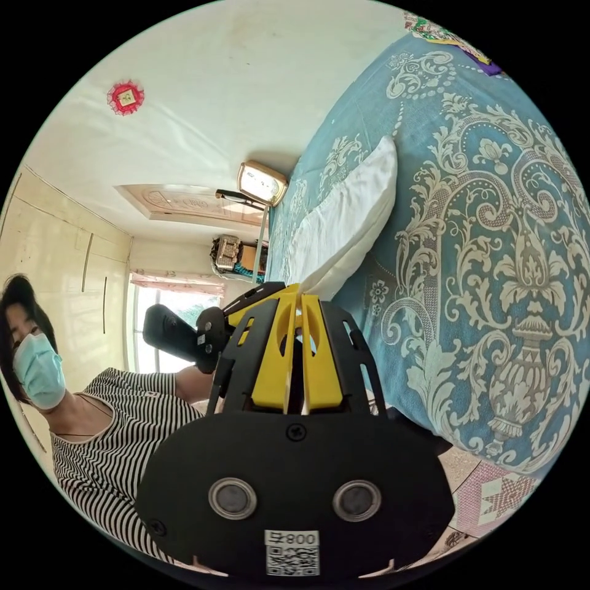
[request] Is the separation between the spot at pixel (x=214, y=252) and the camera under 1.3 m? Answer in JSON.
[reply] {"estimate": false}
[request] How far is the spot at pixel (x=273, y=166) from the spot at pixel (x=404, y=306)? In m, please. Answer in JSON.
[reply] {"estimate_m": 1.5}
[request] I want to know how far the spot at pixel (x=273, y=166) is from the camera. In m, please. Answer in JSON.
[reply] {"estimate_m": 1.2}
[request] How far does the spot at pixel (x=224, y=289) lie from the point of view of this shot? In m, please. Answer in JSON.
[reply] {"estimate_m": 3.8}
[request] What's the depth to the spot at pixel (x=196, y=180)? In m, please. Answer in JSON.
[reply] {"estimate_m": 1.3}
